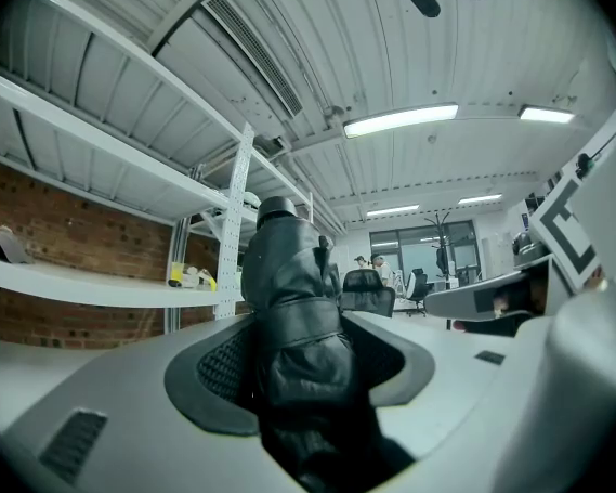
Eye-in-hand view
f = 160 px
(1) Does the camera see the spot at pixel (283, 194) from a shorter distance than the umbrella at (290, 306)?
Solution: no
(2) Looking at this photo, what's the depth of the spot at pixel (301, 151)? Give it in m.
Solution: 1.92 metres
(3) is the spot at pixel (429, 210) nearer to camera compared to the spot at pixel (430, 170)
Solution: no
(4) i need the depth for the spot at pixel (222, 345)
Give it in m.
Solution: 0.07 metres
(5) Could you estimate how far the spot at pixel (244, 161) is from the camera? Give it in m.
Solution: 0.80 metres
